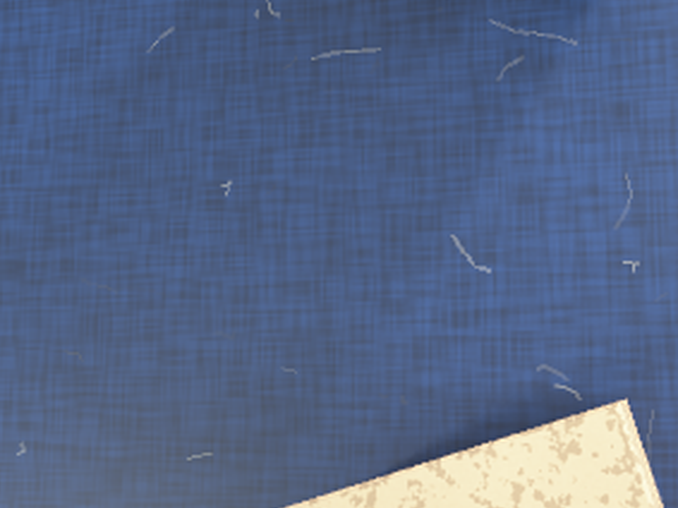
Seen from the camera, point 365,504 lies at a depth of 17.8 centimetres.
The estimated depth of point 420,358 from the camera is 26.8 centimetres.
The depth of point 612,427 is 16.9 centimetres.
